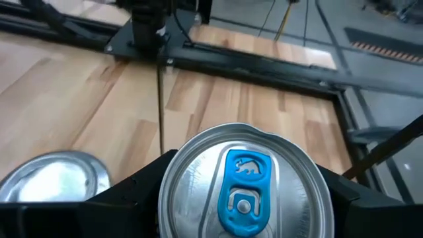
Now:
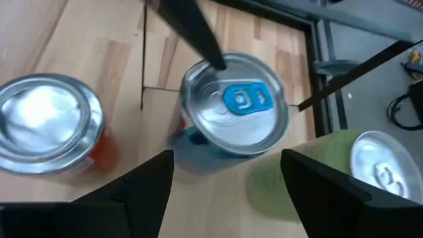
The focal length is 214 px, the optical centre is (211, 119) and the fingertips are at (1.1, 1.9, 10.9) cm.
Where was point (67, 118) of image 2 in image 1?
[72, 195]
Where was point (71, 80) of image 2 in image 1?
[85, 157]
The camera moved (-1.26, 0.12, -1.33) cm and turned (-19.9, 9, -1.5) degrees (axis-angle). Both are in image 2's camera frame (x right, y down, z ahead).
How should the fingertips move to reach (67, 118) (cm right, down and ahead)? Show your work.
In image 1: (72, 195)
Lens distortion: small
Corrected for the turn = (72, 195) rotated by (19.9, -9, 1.5) degrees = (28, 118)
Shift in x = 28 - 67 = -39 px
Pixels from centre = 28 - 211 = -183 px
Depth = (focal length * move right - pixels from centre * move ahead) / shift = (214 * (-1.26) - (-183) * (-1.33)) / (-39) = (-269.64 - 243.39) / (-39) = -513.03 / (-39) = 13.2 cm
Right of the camera = (x - centre x) * depth / focal length = (67 - 211) * 13.2 / 214 = -8.9 cm
Down from the camera = (y - centre y) * depth / focal length = (118 - 119) * 13.2 / 214 = -0.1 cm
From the fingertips = (right, down, depth) - fingertips = (-8.9, -0.1, 13.2) - (1.1, 1.9, 10.9) = (-10.0, -2.0, 2.3) cm
If I closed now, would that point be between the fingertips? no
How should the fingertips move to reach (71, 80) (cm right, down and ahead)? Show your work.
In image 1: (85, 157)
Lens distortion: small
Corrected for the turn = (85, 157) rotated by (19.9, -9, 1.5) degrees = (34, 78)
Shift in x = 34 - 71 = -37 px
Pixels from centre = 34 - 211 = -177 px
Depth = (focal length * move right - pixels from centre * move ahead) / shift = (214 * (-1.26) - (-177) * (-1.33)) / (-37) = (-269.64 - 235.41) / (-37) = -505.05 / (-37) = 13.7 cm
Right of the camera = (x - centre x) * depth / focal length = (71 - 211) * 13.7 / 214 = -9.0 cm
Down from the camera = (y - centre y) * depth / focal length = (80 - 119) * 13.7 / 214 = -2.5 cm
From the fingertips = (right, down, depth) - fingertips = (-9.0, -2.5, 13.7) - (1.1, 1.9, 10.9) = (-10.1, -4.4, 2.8) cm
If I closed now, would that point be between the fingertips? no
